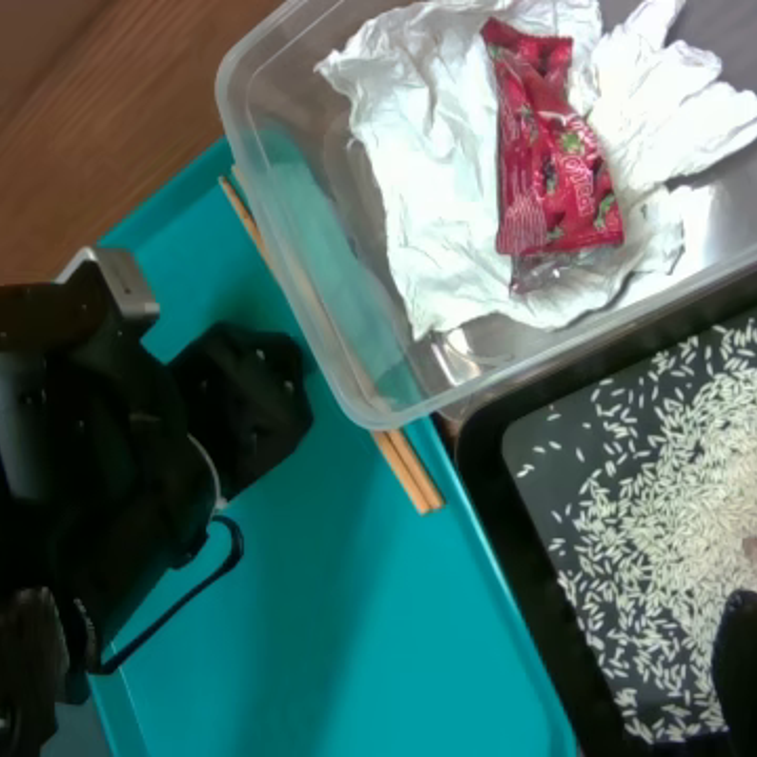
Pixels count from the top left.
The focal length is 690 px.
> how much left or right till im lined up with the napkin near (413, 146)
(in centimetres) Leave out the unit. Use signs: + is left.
-1.2
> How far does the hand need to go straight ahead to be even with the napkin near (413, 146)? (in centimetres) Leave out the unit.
29.8
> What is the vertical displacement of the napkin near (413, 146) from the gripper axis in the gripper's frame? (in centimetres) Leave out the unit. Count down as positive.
-3.3
